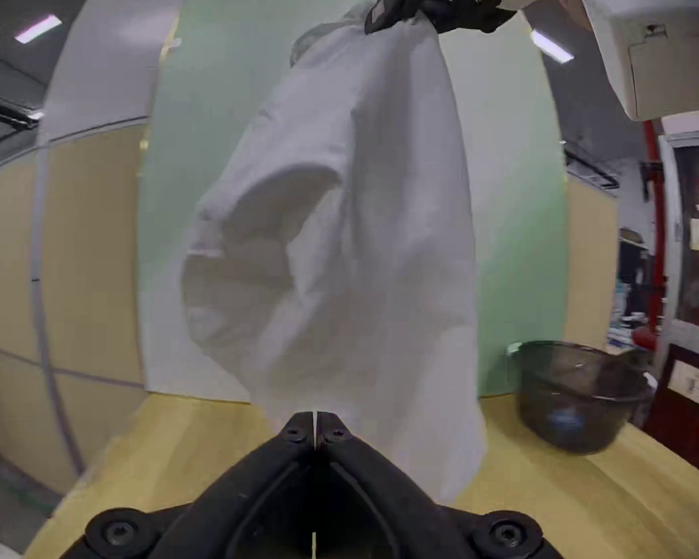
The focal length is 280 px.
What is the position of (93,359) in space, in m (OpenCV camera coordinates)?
(-0.649, 0.201, 0.499)

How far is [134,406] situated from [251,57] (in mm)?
852

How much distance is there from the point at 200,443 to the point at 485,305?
0.688 m

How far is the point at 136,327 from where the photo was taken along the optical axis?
0.516m

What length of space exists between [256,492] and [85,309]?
2.494 ft

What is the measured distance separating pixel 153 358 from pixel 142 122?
1.867ft

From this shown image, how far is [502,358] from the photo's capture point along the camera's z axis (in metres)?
0.669

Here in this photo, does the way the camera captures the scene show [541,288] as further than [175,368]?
Yes

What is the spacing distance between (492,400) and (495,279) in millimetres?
313

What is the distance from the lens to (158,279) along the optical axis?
0.518 metres

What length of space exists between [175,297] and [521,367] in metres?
0.789

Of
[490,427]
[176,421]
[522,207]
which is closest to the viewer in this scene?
[176,421]

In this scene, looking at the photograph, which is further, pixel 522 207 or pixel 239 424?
pixel 522 207

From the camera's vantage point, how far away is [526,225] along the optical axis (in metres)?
0.654

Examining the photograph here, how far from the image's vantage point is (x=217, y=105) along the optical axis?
1.668 ft

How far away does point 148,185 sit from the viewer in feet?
1.628

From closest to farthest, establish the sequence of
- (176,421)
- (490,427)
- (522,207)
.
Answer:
1. (176,421)
2. (490,427)
3. (522,207)

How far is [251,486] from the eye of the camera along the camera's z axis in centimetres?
5.7

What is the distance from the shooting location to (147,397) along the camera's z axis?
500 millimetres

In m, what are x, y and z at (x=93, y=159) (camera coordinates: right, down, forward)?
(-0.618, -0.312, 0.460)

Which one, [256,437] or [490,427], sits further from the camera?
[490,427]

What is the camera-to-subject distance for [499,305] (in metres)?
0.654

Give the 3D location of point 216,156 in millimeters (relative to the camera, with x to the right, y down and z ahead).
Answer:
(-275, -265, 519)
